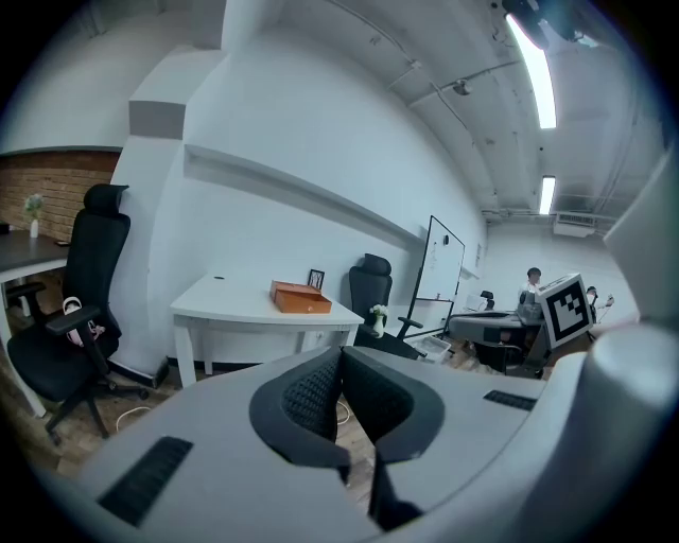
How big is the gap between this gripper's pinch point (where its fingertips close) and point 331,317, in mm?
852

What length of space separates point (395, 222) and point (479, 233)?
4.057 m

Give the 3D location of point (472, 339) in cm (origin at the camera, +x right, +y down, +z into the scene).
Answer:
(17.4, 9.3, 16.9)

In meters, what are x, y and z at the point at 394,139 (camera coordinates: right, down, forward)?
(0.677, -1.706, 1.687)

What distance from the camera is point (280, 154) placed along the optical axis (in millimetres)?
1081

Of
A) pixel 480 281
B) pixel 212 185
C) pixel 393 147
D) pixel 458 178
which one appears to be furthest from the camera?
pixel 480 281

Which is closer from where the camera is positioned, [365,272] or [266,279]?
[266,279]

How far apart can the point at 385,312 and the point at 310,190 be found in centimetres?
151.0

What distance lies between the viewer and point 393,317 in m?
2.390

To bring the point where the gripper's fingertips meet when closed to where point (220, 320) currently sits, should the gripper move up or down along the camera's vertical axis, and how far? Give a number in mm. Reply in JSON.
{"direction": "down", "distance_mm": 177}

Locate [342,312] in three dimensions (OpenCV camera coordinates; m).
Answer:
(0.001, 0.291, 1.080)

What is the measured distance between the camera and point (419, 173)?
2022 mm

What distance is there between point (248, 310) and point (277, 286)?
28.0 centimetres

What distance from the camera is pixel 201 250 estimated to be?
1.064 metres

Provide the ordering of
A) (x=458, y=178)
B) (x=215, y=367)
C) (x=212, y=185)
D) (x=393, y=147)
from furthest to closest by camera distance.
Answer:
(x=458, y=178) > (x=393, y=147) > (x=215, y=367) > (x=212, y=185)

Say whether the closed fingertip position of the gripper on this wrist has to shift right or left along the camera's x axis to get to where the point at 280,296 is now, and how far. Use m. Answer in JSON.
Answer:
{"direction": "left", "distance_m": 0.358}

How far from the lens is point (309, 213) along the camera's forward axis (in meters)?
1.500

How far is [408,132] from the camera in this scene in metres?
1.823

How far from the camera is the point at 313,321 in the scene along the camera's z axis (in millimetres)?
829

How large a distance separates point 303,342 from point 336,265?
90.7cm

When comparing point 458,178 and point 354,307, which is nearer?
point 354,307

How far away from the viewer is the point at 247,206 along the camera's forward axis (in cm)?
120.8

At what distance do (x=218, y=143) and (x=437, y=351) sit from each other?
3800 millimetres

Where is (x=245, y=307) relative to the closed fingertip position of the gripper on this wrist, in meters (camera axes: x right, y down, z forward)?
(-0.498, 0.135, 0.622)

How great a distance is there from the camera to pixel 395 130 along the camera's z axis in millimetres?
1682

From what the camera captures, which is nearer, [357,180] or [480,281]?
[357,180]

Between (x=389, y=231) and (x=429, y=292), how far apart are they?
42.25 inches
